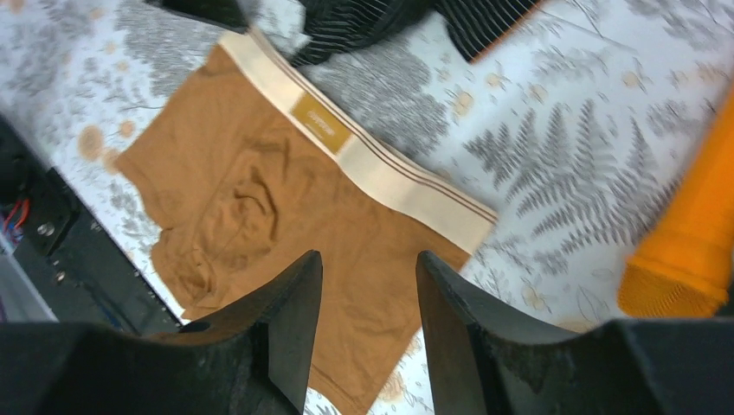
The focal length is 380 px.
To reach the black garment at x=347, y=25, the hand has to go left.
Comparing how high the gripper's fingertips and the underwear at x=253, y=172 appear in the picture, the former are lower.
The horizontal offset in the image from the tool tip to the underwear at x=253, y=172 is 10.4 centimetres left.
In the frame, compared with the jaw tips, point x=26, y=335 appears lower.
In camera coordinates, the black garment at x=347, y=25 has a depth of 27.5 centimetres.
